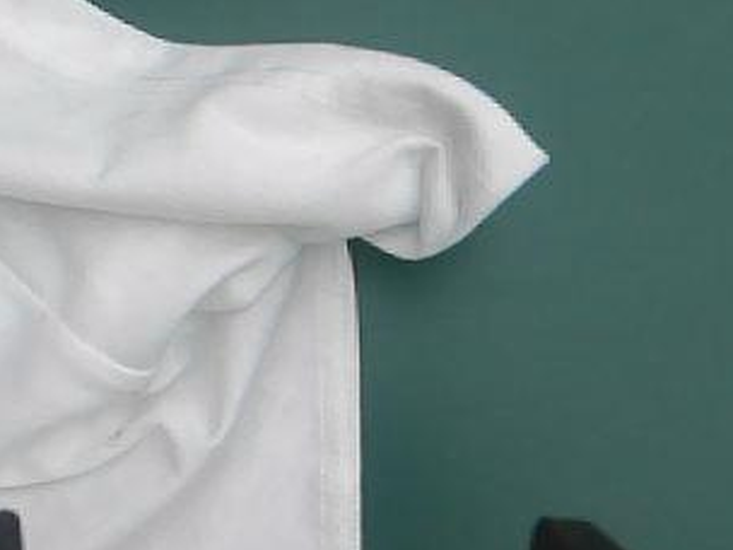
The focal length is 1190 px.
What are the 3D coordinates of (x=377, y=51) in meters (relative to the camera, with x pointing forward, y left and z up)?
(0.297, -0.003, 0.055)

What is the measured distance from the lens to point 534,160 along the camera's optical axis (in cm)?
28.3

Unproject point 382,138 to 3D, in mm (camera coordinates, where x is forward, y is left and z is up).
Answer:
(291, -4, 33)

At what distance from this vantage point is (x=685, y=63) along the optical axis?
1.077 ft

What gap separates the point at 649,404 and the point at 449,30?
113mm

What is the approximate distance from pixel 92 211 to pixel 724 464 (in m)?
0.176

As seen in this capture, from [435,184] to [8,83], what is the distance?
0.402 ft

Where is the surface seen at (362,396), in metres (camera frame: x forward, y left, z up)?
(0.318, 0.001, -0.032)

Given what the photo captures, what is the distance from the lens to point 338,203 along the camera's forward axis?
0.949 feet

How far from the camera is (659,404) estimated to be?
0.320 m

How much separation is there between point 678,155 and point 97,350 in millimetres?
161

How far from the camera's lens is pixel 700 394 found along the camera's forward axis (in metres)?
0.320

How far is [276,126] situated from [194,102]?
0.075 feet

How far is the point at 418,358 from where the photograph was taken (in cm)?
31.9

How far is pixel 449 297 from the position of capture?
0.321 metres

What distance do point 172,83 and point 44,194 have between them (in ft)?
0.149

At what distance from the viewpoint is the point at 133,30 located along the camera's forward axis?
0.328 metres

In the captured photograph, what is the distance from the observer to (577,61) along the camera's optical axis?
328 mm
